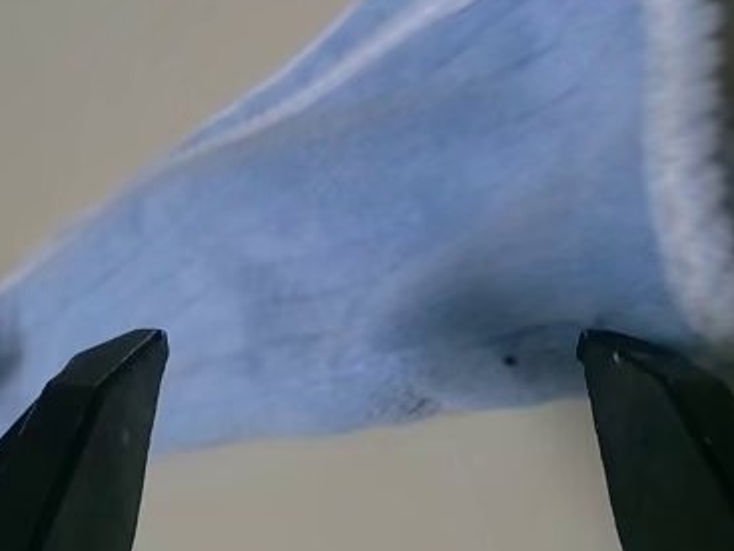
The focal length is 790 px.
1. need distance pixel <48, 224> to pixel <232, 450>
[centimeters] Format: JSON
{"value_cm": 23.5}
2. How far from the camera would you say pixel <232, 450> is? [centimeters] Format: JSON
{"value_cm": 23.1}
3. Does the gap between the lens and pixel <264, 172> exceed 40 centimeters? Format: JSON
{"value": false}
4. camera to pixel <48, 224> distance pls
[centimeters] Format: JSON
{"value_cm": 40.9}
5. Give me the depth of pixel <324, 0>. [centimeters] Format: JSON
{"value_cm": 22.4}
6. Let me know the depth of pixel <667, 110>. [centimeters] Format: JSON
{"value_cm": 13.2}
